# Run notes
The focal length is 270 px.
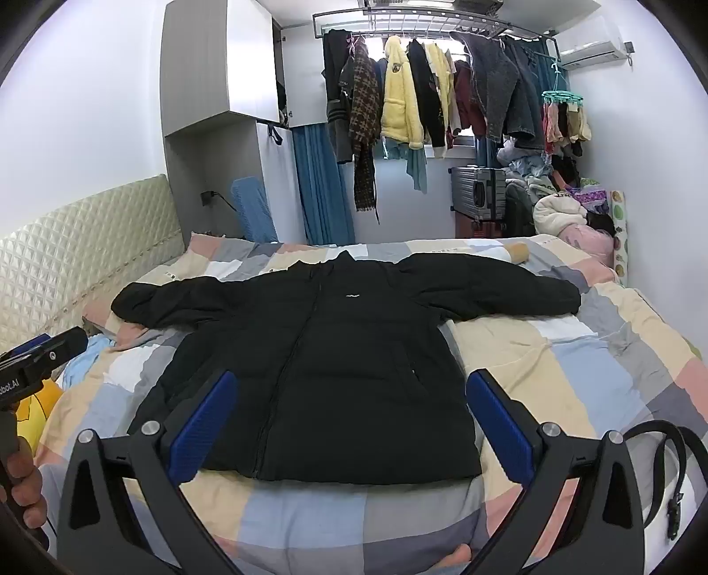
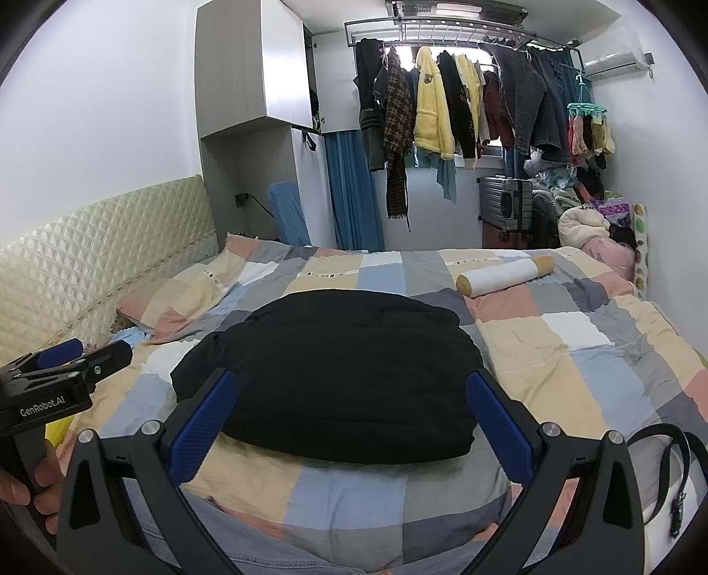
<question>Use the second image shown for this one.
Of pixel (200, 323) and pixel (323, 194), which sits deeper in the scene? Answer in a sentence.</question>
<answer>When pixel (200, 323) and pixel (323, 194) are compared by camera distance, the farther is pixel (323, 194).</answer>
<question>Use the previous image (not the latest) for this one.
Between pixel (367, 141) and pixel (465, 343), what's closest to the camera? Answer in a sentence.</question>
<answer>Between pixel (367, 141) and pixel (465, 343), the one closer to the camera is pixel (465, 343).</answer>
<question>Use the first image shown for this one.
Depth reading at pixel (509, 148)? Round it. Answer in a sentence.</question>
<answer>Pixel (509, 148) sits 167 centimeters from the camera.</answer>
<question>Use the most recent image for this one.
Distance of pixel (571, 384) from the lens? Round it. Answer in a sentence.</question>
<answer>Seen from the camera, pixel (571, 384) lies at a depth of 38 centimeters.</answer>
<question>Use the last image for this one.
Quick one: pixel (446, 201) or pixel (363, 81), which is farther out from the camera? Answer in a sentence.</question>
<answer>Of pixel (363, 81) and pixel (446, 201), the one sitting further away is pixel (446, 201).</answer>
